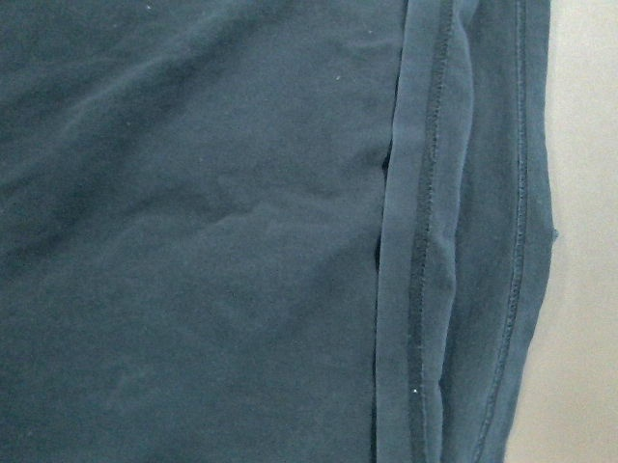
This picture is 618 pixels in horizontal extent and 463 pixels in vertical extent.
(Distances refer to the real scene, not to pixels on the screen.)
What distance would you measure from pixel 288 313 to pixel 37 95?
147mm

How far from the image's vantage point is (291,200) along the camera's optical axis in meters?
0.209

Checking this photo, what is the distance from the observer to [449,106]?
8.74 inches

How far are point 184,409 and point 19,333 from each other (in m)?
0.075

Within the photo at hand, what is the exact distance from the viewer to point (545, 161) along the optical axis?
0.230m

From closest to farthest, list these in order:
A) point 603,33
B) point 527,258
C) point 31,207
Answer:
point 31,207 < point 527,258 < point 603,33

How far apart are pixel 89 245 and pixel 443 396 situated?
175 millimetres

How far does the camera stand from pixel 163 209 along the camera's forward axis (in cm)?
19.9

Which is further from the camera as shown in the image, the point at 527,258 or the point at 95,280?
the point at 527,258

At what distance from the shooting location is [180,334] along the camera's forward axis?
0.627 feet

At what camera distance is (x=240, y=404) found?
0.198m

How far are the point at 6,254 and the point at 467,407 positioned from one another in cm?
21.8

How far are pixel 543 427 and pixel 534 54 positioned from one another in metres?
0.194

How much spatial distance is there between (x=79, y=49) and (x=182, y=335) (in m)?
0.136

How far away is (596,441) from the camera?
229mm

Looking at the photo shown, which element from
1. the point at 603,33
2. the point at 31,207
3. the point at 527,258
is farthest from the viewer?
the point at 603,33

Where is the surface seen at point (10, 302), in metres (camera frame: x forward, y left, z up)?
(0.186, 0.125, -0.030)

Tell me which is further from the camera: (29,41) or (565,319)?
(565,319)

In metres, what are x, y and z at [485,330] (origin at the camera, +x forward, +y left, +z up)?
(0.214, -0.084, -0.048)

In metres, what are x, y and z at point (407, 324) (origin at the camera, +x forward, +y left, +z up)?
(0.212, -0.046, -0.045)

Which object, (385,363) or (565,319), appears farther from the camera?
(565,319)

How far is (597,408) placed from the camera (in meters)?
0.231

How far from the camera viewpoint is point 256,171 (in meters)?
0.210
